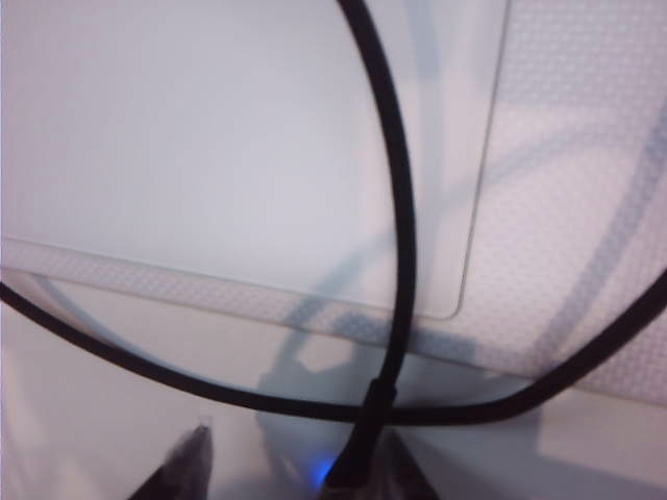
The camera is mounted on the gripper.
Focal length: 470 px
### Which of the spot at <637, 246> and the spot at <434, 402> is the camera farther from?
the spot at <434, 402>

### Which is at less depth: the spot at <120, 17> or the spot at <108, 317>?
the spot at <120, 17>

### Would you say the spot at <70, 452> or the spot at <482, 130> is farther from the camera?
the spot at <70, 452>

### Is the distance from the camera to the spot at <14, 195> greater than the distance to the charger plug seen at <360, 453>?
yes

